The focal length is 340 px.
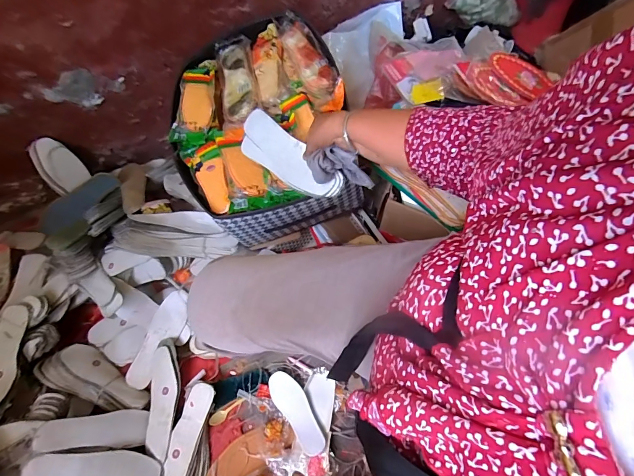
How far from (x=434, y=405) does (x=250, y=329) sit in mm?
216

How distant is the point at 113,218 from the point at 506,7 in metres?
1.412

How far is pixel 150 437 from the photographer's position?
701mm

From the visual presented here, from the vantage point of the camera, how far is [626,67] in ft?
0.557

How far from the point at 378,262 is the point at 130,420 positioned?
65.1 centimetres

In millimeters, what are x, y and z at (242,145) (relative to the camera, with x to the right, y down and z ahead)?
(-144, -179, 650)

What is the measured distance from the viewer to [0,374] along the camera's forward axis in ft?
2.220

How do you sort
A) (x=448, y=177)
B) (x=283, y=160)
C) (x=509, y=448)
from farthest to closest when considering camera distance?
(x=283, y=160), (x=448, y=177), (x=509, y=448)

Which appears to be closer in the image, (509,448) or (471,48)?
(509,448)

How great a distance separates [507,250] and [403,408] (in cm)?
13.0

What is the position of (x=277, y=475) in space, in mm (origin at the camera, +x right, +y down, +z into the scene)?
(-79, 476, 673)

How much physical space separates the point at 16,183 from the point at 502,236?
1.180 metres

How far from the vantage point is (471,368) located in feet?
0.674

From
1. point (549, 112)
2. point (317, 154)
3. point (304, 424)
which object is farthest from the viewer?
point (304, 424)

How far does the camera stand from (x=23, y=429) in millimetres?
630

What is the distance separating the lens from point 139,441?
0.691m

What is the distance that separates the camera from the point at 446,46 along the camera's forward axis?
0.944 meters

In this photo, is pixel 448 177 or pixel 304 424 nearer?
pixel 448 177

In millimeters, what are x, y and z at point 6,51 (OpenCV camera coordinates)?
(-630, -379, 682)

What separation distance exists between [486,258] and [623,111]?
0.338 ft

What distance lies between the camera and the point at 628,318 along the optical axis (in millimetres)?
142

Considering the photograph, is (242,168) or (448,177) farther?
(242,168)

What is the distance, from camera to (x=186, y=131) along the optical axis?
2.273 ft
